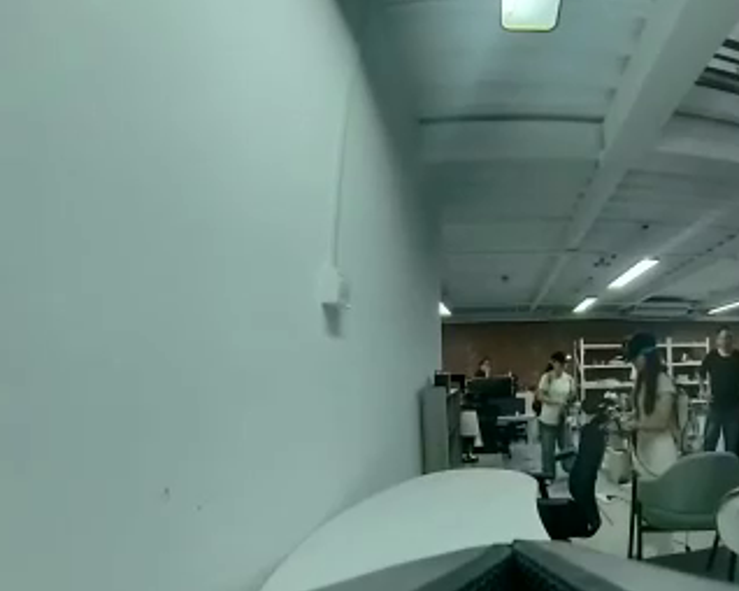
**Question:** Work out how far the point at column 505, row 70 is from the camera's viewpoint. Use m. Roughly is fine. Return JSON.
**Answer:** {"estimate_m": 1.6}

**Question:** What's the 3D distance the point at column 496, row 380 to the point at column 314, row 198, in m? Roughly is fine. Return JSON.
**Answer:** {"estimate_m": 3.9}

**Question:** Is the separation between the point at column 496, row 380 and the camera under 8 m? Return JSON.
**Answer:** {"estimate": true}

**Question:** Identify the one closer to the camera: the point at column 314, row 198 or the point at column 445, row 375. Return JSON.
**Answer:** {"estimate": "point at column 314, row 198"}

**Question:** What distance separates the point at column 389, row 168 from the camera, in m? Roughly is fine. Return JSON.
**Answer:** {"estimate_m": 1.5}

**Question:** Under 3.1 m from the camera, the point at column 424, row 331? Return JSON.
**Answer:** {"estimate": true}

